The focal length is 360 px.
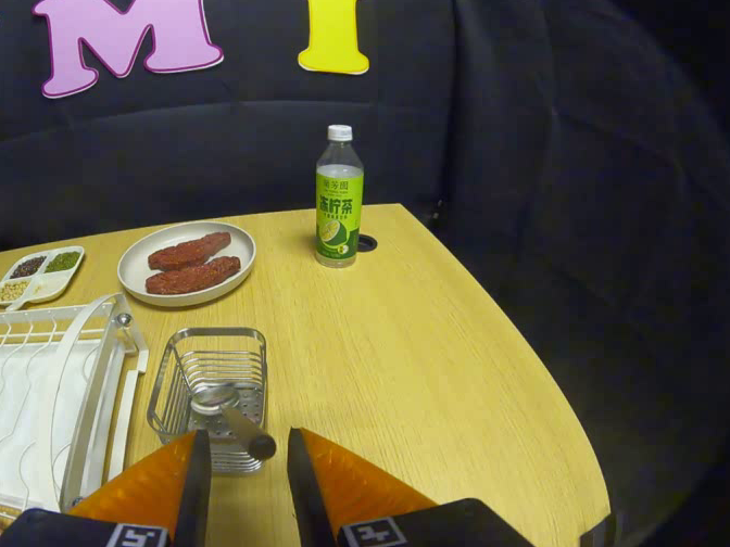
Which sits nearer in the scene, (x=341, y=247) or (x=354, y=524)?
(x=354, y=524)

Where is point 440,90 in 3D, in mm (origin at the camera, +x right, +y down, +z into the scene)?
(223, -497, 751)

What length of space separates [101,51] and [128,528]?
76.0 centimetres

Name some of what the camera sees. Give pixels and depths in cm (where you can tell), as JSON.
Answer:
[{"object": "table", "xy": [413, 379], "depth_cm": 33.1}, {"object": "wire basket", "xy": [254, 389]}]

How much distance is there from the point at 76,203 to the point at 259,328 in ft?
1.80

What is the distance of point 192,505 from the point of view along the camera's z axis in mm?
72

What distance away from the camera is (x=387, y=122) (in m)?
0.75

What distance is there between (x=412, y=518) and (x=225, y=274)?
0.42m

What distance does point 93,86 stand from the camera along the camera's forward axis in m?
0.43

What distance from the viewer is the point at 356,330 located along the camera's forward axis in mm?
383

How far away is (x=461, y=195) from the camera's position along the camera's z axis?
35.26 inches

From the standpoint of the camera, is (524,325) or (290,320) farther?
(524,325)

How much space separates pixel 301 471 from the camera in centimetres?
10.2

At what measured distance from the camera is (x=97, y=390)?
0.19m

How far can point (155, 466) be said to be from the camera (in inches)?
3.50

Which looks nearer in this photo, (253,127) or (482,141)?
(253,127)

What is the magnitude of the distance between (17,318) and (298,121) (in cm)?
63.5

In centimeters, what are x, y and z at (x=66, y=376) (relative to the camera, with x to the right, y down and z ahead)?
(-29.1, 12.0, 25.0)
